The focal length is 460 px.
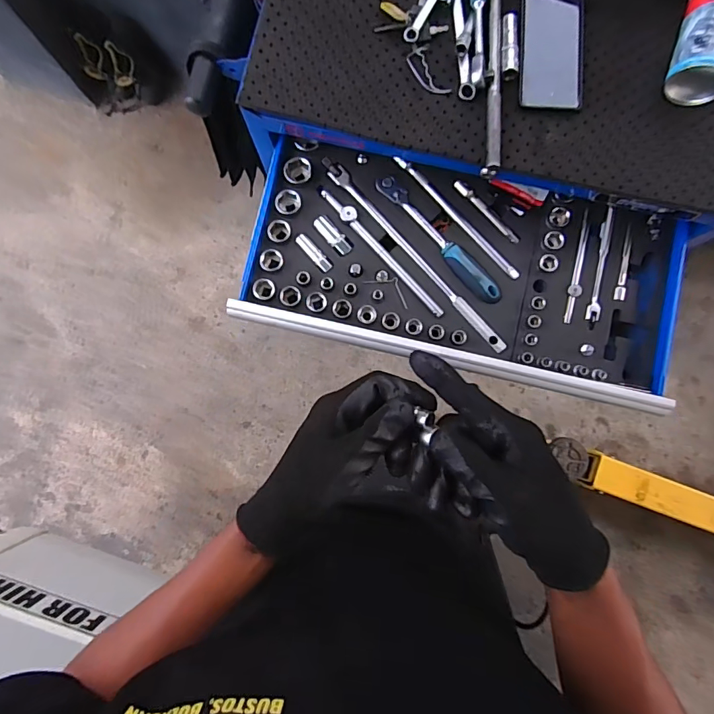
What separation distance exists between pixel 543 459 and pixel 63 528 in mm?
1631

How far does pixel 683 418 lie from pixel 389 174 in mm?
1496

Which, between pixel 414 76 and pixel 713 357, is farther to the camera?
pixel 713 357

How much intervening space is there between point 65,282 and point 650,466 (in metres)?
2.092

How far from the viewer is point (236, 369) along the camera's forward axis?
5.041 feet

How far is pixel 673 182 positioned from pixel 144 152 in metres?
1.622

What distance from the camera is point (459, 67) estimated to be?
0.595 meters

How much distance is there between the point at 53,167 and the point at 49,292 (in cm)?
44.2

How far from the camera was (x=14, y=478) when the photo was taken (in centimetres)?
147.0

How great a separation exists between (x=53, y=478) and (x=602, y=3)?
178.7cm

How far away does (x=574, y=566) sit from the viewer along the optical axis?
1.045 ft

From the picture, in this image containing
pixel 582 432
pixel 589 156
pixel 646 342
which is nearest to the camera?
pixel 589 156

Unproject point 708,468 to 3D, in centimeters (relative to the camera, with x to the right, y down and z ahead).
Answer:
(117.7, 37.3, 153.5)

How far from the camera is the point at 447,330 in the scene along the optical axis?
63.9 cm

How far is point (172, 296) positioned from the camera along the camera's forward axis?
1.552 metres

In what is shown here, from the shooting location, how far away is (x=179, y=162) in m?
1.597

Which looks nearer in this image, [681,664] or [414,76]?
[414,76]

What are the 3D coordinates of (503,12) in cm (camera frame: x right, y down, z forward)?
(19.1, -45.0, 59.9)

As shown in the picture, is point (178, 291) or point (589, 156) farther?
point (178, 291)

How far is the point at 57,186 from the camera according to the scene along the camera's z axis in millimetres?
1599

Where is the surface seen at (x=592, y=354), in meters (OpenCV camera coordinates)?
(0.328, -0.003, 0.638)

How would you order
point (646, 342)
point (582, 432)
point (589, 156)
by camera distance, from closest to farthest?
1. point (589, 156)
2. point (646, 342)
3. point (582, 432)

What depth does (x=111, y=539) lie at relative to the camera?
1454 mm
